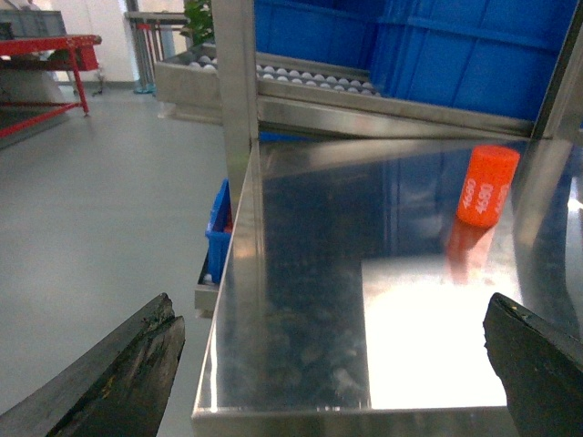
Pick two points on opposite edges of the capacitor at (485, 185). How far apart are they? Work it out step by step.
Real size ≈ 4.6 cm
Opposite edges: (465, 179), (508, 192)
Apparent size = √((508 - 465)² + (192 - 179)²) = 45 px
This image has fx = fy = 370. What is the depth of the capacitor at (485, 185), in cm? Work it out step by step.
Depth = focal length · real size / apparent size = 370 · 4.6 / 45 = 37.8 cm
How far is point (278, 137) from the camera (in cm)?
76.2
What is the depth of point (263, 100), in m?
0.675
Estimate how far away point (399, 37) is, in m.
0.771
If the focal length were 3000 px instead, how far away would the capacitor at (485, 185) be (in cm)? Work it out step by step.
Depth = focal length · real size / apparent size = 3000 · 4.6 / 45 = 306.7 cm
